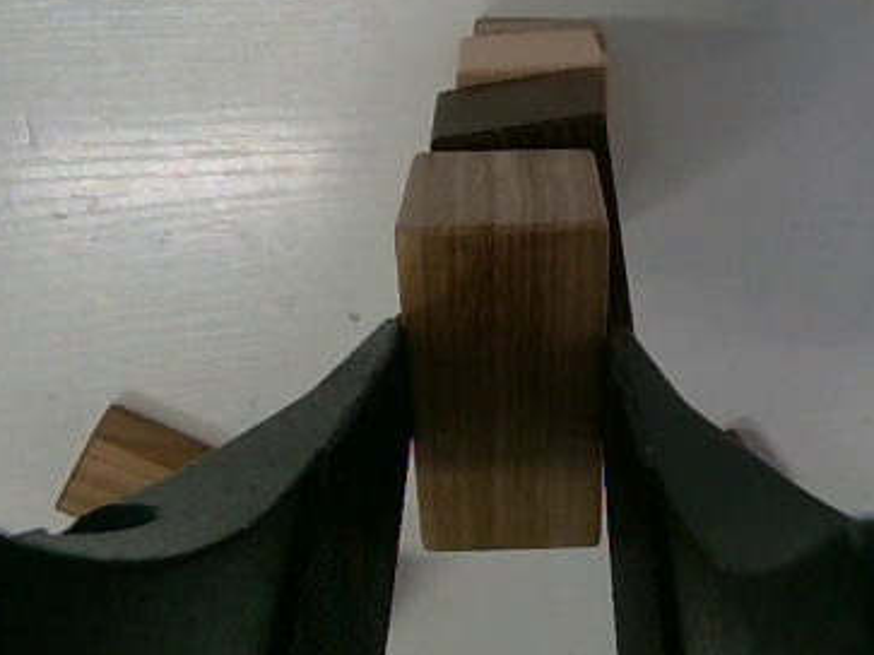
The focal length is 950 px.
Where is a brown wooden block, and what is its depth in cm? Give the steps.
Position in the image: (514, 54)
Endpoints: (461, 54), (605, 61)
Apparent size = √((605 - 461)² + (61 - 54)²) = 144 px
Actual size ≈ 3.0 cm
Distance = focal length · actual size / apparent size = 950 · 3.0 / 144 = 19.8 cm
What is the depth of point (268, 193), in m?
0.238
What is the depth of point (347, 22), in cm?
22.2
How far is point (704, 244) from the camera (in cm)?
25.0
